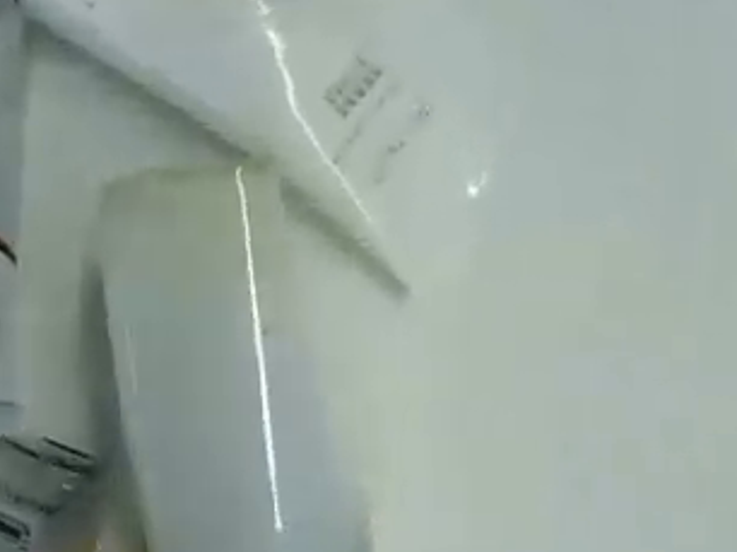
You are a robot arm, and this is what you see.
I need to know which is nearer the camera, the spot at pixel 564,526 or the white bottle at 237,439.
white bottle at 237,439
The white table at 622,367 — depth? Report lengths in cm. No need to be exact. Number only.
16
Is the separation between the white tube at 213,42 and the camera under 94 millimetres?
no
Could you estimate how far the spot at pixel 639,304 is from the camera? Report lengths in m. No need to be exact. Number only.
0.17
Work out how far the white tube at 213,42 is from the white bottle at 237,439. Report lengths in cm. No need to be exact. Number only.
10
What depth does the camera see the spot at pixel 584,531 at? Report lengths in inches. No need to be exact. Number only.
6
